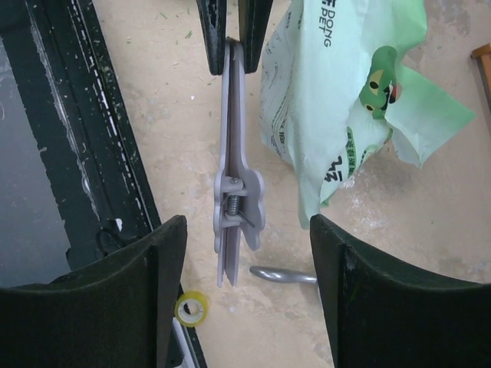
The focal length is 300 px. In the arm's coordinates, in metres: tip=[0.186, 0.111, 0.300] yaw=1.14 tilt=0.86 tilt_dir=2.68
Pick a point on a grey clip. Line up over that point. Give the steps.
Grey clip: at (239, 184)
Going straight down, the gripper lands at: (248, 219)
Error right in the image: about -0.004 m
Error up in the image: about 0.018 m
Image right, in the arm's axes = (cos(yaw), sin(yaw)) = (cos(1.14), sin(1.14)) = (0.418, 0.909)
Image up, in the arm's axes = (-sin(yaw), cos(yaw)) = (-0.909, 0.418)
Move = error right * image right + error up * image up = -0.004 * (0.418, 0.909) + 0.018 * (-0.909, 0.418) = (-0.018, 0.004) m
New position = tip + move = (0.186, 0.111) + (-0.018, 0.004) = (0.168, 0.115) m
Distance to move = sqrt((-0.018)^2 + 0.004^2) = 0.018 m
Already lined up (within 0.02 m)? 0.018 < 0.02, so yes
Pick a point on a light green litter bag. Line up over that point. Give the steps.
Light green litter bag: at (340, 96)
Going straight down, the gripper lands at: (248, 219)
Error right in the image: about 0.082 m
Error up in the image: about 0.092 m
Image right, in the arm's axes = (cos(yaw), sin(yaw)) = (cos(1.14), sin(1.14)) = (0.418, 0.909)
Image up, in the arm's axes = (-sin(yaw), cos(yaw)) = (-0.909, 0.418)
Move = error right * image right + error up * image up = 0.082 * (0.418, 0.909) + 0.092 * (-0.909, 0.418) = (-0.049, 0.113) m
New position = tip + move = (0.186, 0.111) + (-0.049, 0.113) = (0.137, 0.224) m
Distance to move = sqrt((-0.049)^2 + 0.113^2) = 0.123 m
Already lined up (within 0.02 m)? 0.123 >= 0.02, so no
